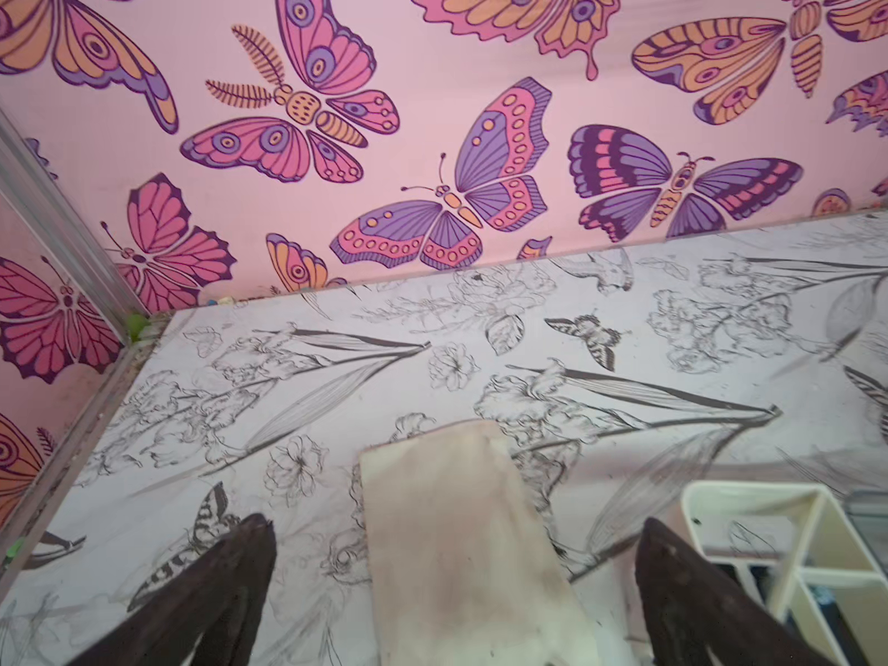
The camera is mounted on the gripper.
The beige cloth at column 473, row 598 is the target. How far do I shift sideways and vertically to align? [centimetres] Round it. Don't use digits.
one centimetre right, seventeen centimetres down
The beige cloth: still ahead of the fingertips after they advance 10 centimetres in the direction they face? Answer yes or no.
no
